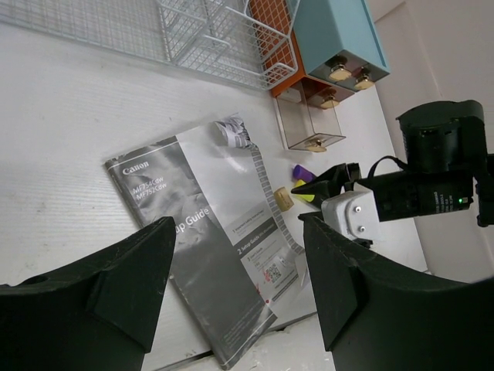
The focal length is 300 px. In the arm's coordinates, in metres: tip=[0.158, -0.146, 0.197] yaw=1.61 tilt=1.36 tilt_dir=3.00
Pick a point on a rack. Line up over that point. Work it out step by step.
Rack: pixel (237, 57)
Going straight down, the gripper lands at: (114, 269)
Error right in the image ≈ 0.138 m
Error up in the image ≈ 0.356 m
Image right, in the arm's axes = (cos(yaw), sin(yaw)) = (cos(1.61), sin(1.61)) = (-0.039, 0.999)
Image up, in the arm's axes = (-sin(yaw), cos(yaw)) = (-0.999, -0.039)
Move = error right * image right + error up * image up = 0.138 * (-0.039, 0.999) + 0.356 * (-0.999, -0.039) = (-0.361, 0.124) m
Target = tip + move = (0.158, -0.146) + (-0.361, 0.124) = (-0.203, -0.022) m
Distance to move = sqrt((-0.361)^2 + 0.124^2) = 0.382 m
Lined up before moving (within 0.02 m)? 0.382 >= 0.02, so no
